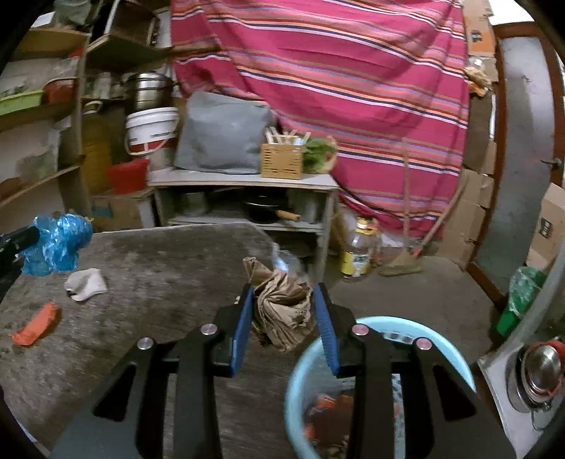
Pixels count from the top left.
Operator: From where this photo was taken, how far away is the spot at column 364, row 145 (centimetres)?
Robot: ~108.8 centimetres
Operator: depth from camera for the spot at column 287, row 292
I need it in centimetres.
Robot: ~12.3 centimetres
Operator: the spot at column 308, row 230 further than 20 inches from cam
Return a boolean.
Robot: true
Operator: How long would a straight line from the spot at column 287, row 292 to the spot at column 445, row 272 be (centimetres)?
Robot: ~154.4 centimetres
